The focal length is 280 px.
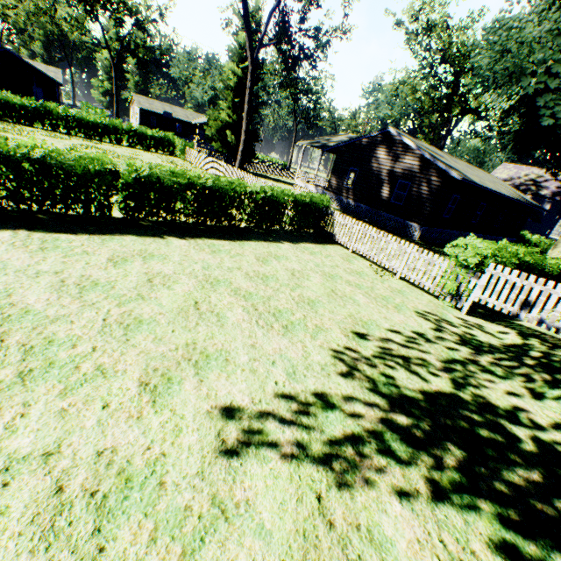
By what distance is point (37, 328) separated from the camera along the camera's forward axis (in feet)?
13.6

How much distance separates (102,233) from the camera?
25.5 ft

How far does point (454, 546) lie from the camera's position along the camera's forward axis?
2.89 meters

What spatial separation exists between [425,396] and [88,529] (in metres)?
4.87

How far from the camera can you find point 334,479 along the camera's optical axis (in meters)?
3.21

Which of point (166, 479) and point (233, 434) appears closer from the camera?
point (166, 479)

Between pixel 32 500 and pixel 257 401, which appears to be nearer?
pixel 32 500

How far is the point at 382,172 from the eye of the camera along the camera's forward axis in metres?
21.4

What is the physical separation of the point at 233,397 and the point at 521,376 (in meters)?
6.42

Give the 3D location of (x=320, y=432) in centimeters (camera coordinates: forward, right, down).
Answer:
(372, 53, 202)

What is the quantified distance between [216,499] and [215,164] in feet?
80.4

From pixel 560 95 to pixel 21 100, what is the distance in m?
38.2

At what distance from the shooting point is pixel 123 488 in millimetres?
2643

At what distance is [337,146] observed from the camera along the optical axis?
24297 mm

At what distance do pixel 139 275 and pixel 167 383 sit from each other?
3.24 metres

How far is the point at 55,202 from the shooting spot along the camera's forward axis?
24.8 ft

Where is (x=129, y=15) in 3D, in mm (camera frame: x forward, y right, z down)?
(39375, -21226, -37222)

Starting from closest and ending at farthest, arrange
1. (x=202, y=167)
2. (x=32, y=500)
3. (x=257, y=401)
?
(x=32, y=500) → (x=257, y=401) → (x=202, y=167)

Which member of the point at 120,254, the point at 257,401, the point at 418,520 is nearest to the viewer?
the point at 418,520

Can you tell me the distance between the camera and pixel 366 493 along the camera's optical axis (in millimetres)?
3152

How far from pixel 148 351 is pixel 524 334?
382 inches

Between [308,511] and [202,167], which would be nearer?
[308,511]

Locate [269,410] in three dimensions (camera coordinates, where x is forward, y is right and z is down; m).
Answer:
(3.84, -0.15, 1.78)
